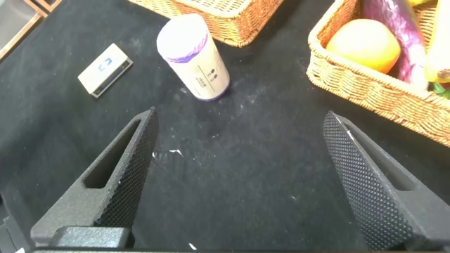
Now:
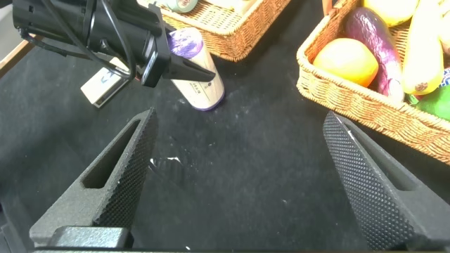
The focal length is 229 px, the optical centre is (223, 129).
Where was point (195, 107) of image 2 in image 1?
[199, 97]
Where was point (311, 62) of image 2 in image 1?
[325, 47]
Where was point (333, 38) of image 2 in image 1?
[348, 19]
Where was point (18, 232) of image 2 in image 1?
[19, 227]
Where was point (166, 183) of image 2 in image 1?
[168, 176]
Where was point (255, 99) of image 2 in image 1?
[262, 88]
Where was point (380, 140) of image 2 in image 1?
[397, 133]
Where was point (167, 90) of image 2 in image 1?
[168, 78]
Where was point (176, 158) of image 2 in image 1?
[178, 150]
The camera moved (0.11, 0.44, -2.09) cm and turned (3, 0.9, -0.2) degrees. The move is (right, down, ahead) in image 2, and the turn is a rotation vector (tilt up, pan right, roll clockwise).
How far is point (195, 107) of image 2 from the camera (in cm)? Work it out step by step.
Match in image 1: (199, 97)
Lens distortion: small
With the camera's turn undone = (199, 97) rotated by (-3, -0.9, 0.2) degrees = (196, 109)
Shift in y = 109 - 107 = 2 px, too small to triangulate
Depth ≈ 37.3 cm
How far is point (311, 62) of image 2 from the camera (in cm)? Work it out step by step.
Match in image 1: (325, 47)
Lens distortion: small
With the camera's turn undone = (325, 47) rotated by (-3, -0.9, 0.2) degrees = (319, 61)
Shift in x = 319 - 311 = 8 px, too small to triangulate
Depth ≈ 31.6 cm
